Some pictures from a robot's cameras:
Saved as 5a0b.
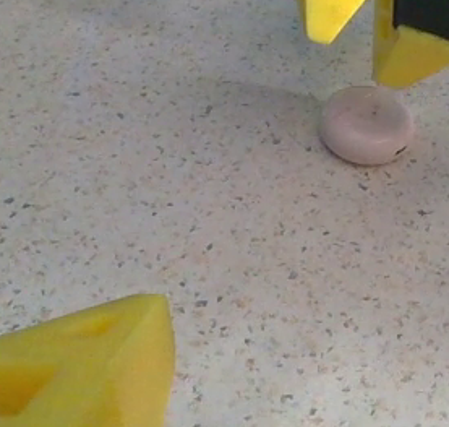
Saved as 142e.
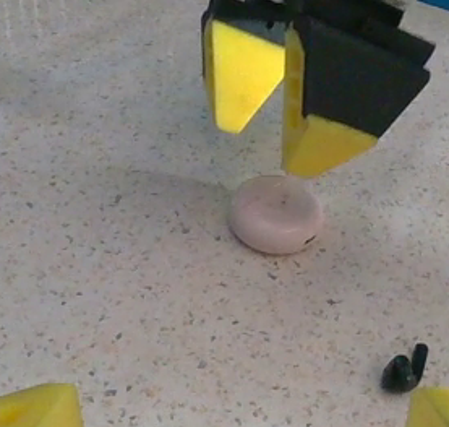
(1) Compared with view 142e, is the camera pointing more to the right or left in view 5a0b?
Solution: left
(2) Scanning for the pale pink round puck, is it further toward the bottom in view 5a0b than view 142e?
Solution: no
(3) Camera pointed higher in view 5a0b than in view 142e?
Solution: no
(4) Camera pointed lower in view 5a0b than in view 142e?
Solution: yes
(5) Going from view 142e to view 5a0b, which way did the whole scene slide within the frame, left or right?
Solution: right
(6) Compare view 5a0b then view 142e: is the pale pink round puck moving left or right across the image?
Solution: left
